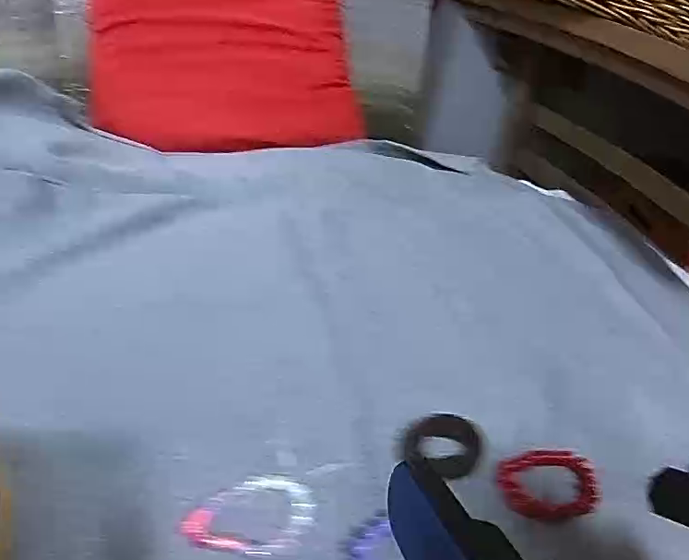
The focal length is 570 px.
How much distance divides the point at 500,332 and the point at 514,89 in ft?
2.913

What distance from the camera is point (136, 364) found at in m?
0.331

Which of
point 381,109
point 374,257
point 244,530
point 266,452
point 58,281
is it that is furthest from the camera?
point 381,109

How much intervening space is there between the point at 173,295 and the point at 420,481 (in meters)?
0.326

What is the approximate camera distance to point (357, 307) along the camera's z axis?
422 millimetres

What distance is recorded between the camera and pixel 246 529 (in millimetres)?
251

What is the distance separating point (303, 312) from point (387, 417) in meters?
0.111

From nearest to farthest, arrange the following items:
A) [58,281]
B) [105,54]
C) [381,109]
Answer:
[58,281], [105,54], [381,109]

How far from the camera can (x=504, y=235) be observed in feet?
1.920

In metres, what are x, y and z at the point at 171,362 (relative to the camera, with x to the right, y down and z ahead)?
(-0.108, 0.052, 0.340)

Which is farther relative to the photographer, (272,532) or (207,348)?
(207,348)

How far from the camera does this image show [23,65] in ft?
2.692

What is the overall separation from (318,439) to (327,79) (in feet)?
2.142

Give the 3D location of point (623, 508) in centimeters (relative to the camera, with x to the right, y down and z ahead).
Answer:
(18.2, 13.2, 30.0)

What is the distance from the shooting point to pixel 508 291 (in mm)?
486

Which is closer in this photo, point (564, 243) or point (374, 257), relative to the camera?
point (374, 257)

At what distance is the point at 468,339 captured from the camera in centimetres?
41.3

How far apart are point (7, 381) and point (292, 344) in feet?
0.611

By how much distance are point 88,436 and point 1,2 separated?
2.752ft

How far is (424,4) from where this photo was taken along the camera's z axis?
97.5cm

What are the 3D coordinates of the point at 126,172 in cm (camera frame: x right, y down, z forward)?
(-21.9, -11.4, 54.5)

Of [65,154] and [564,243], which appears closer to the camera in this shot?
[65,154]

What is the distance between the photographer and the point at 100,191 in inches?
19.94
